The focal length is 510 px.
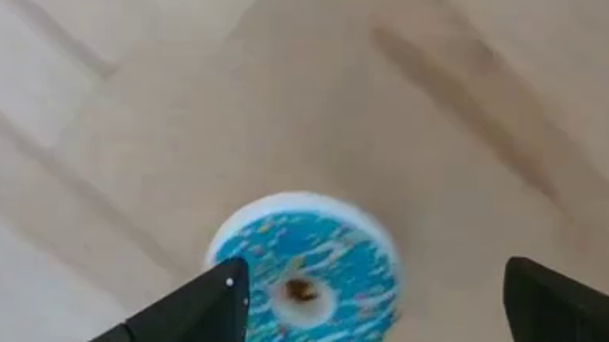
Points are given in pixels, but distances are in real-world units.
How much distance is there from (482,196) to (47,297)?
121 millimetres

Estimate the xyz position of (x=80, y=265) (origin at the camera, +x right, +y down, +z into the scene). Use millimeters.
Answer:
(-60, 26, 142)

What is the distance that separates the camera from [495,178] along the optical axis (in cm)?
12.4

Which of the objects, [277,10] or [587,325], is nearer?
[587,325]

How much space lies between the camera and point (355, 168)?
12.6 centimetres

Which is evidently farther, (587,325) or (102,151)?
(102,151)

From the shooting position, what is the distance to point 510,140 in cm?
12.0

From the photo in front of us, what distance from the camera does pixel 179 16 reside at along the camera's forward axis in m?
0.119

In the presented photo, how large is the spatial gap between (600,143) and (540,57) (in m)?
0.026

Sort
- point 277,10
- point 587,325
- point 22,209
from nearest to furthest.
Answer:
point 587,325 < point 277,10 < point 22,209

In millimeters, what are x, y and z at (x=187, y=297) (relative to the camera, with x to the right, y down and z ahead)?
(-18, 20, 82)

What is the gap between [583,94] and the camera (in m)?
0.115

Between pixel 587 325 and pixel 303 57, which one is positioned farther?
pixel 303 57

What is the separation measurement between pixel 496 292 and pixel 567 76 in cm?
5.9

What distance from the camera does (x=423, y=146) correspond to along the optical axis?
0.123 m

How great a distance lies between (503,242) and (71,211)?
0.369 ft

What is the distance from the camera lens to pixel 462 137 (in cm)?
12.1

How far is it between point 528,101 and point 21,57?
0.391 ft

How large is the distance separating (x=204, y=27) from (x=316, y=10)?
0.026m

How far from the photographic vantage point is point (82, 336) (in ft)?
0.491

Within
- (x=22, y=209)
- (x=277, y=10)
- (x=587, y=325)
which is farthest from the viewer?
(x=22, y=209)

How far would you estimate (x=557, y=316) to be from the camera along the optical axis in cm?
8.1

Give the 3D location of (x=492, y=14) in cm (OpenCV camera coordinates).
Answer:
(4.2, -3.5, 11.2)
